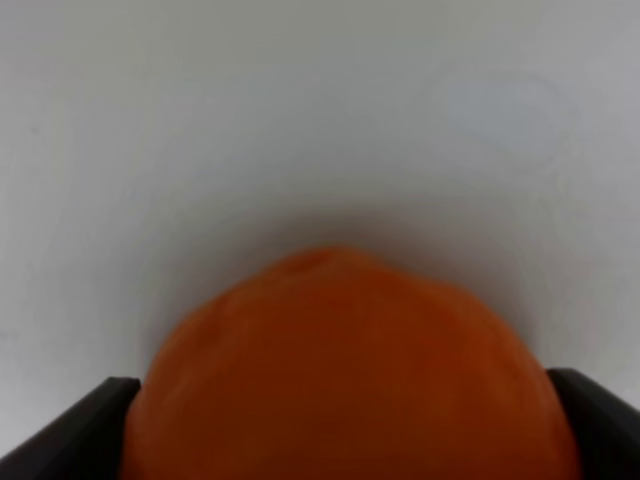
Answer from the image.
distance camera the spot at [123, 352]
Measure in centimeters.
approx. 12.0 cm

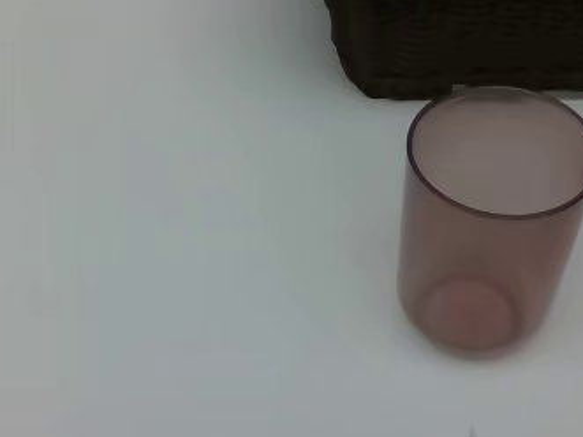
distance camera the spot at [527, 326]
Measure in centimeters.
approx. 42.5 cm

